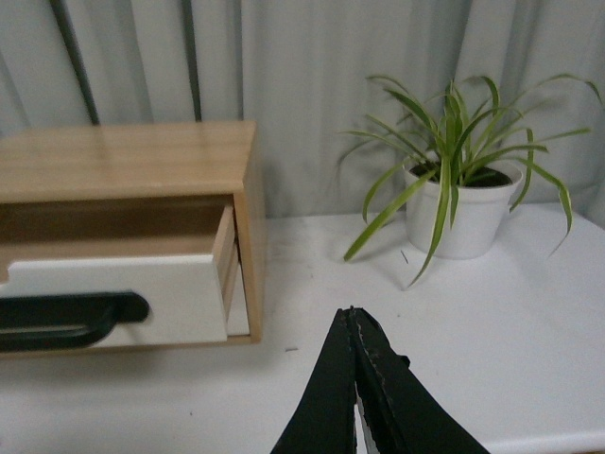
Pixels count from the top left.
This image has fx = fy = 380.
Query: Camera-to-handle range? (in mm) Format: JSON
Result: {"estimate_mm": 258}
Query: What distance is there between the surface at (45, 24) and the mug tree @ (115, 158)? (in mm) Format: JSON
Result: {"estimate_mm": null}
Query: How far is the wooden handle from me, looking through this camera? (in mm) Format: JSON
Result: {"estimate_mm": null}
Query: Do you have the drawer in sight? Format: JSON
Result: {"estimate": true}
